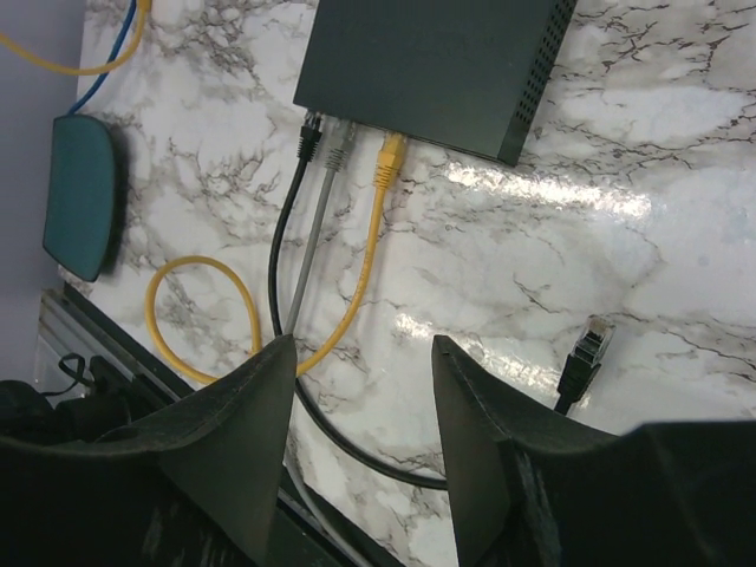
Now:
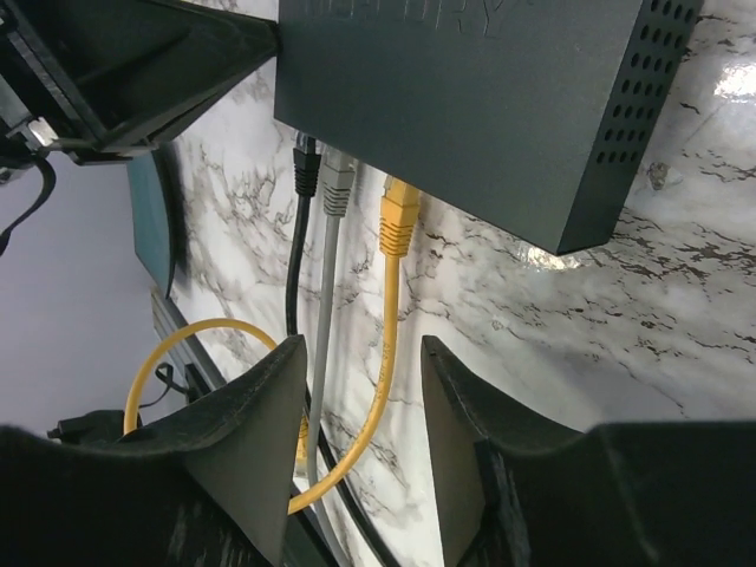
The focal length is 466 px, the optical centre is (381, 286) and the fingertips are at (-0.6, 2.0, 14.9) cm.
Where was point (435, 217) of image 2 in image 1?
[409, 168]
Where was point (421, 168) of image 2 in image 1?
[418, 125]
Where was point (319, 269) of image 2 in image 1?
[302, 220]
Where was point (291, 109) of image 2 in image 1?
[312, 96]
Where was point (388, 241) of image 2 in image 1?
[381, 178]
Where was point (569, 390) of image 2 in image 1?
[493, 254]
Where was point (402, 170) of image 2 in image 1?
[405, 127]
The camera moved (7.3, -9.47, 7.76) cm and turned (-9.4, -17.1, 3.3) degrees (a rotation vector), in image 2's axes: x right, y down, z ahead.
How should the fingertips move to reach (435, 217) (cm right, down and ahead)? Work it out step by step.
Match in image 1: (409, 168)
Lens distortion: small
With the camera's turn undone = (409, 168) rotated by (9.4, 17.1, -3.3) degrees = (552, 65)
Parallax in y = 65 - 217 = -152 px
Pixels from centre = 65 - 286 = -221 px
Depth = (focal length · move down - pixels from centre · move ahead) / parallax = (466 · (-9.47) - (-221) · 7.76) / (-152) = (-4413.02 - (-1714.96)) / (-152) = -2698.06 / (-152) = 17.8 cm
Right of the camera = (x - centre x) · depth / focal length = (435 - 381) · 17.8 / 466 = 2.1 cm
Down from the camera = (y - centre y) · depth / focal length = (217 - 286) · 17.8 / 466 = -2.6 cm
Offset = (right, down, depth) - fingertips = (2.1, -2.6, 17.8) - (-0.6, 2.0, 14.9) = (2.7, -4.6, 2.9) cm
Between the fingers? no
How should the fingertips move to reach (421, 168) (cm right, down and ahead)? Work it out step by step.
Match in image 1: (418, 125)
Lens distortion: small
With the camera's turn undone = (418, 125) rotated by (9.4, 17.1, -3.3) degrees = (562, 10)
Parallax in y = 10 - 168 = -158 px
Pixels from centre = 10 - 286 = -276 px
Depth = (focal length · move down - pixels from centre · move ahead) / parallax = (466 · (-9.47) - (-276) · 7.76) / (-158) = (-4413.02 - (-2141.76)) / (-158) = -2271.26 / (-158) = 14.4 cm
Right of the camera = (x - centre x) · depth / focal length = (421 - 381) · 14.4 / 466 = 1.2 cm
Down from the camera = (y - centre y) · depth / focal length = (168 - 286) · 14.4 / 466 = -3.6 cm
Offset = (right, down, depth) - fingertips = (1.2, -3.6, 14.4) - (-0.6, 2.0, 14.9) = (1.8, -5.6, -0.5) cm
Between the fingers? no
